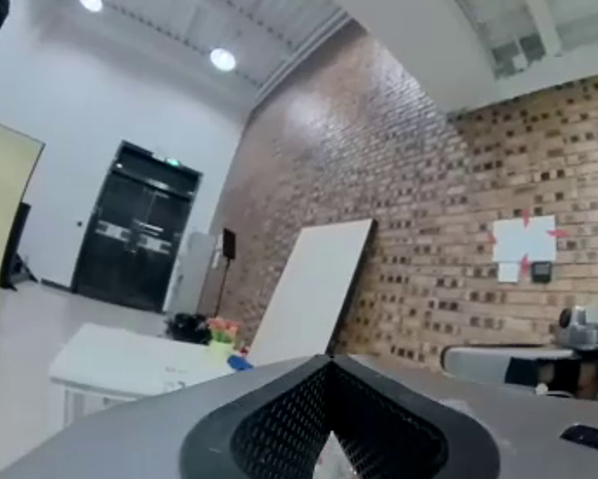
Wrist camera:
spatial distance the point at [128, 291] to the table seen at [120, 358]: 5.1 metres
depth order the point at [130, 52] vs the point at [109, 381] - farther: the point at [130, 52]
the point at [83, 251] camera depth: 4.5 metres
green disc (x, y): not in view
